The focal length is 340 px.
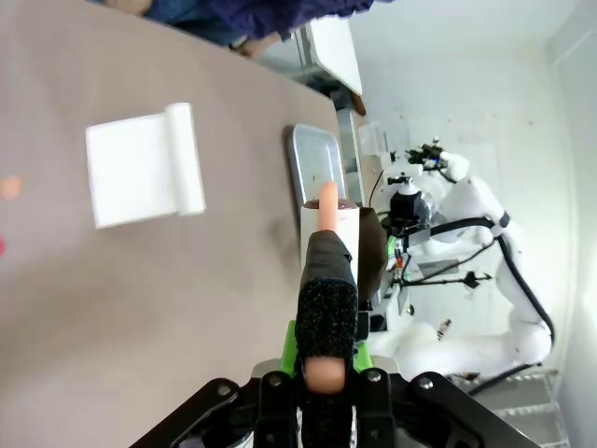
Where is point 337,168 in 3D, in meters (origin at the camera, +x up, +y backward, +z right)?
(0.174, -0.962, 0.111)

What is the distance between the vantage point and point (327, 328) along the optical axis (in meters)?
0.102

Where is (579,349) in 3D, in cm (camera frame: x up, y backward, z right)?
(-135.2, -267.9, 315.1)

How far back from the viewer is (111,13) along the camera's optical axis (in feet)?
0.992

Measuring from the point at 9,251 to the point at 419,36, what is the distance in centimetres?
367.2

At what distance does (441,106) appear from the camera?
3.422 meters

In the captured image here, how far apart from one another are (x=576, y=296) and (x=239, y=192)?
414.8 centimetres

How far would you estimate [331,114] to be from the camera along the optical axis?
3.288ft

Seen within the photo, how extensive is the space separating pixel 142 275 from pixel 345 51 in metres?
1.336

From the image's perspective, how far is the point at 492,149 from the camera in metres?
3.267

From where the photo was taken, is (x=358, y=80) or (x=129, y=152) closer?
(x=129, y=152)

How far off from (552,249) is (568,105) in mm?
1620

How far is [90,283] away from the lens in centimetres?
28.4

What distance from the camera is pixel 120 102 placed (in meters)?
0.328

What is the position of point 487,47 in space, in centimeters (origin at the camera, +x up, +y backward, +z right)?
(196.9, -290.5, 204.4)

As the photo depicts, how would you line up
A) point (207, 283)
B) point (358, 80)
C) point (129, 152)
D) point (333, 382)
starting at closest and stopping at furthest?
point (333, 382)
point (129, 152)
point (207, 283)
point (358, 80)

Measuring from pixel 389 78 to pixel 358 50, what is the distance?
1.665 feet

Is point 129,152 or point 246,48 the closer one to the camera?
point 129,152

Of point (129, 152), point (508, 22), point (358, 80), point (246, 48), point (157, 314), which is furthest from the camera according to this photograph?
point (508, 22)

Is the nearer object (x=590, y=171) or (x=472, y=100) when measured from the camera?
(x=590, y=171)

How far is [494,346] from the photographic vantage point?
2.513ft

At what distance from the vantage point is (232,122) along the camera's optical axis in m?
0.531

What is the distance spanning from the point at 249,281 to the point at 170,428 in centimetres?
46.2
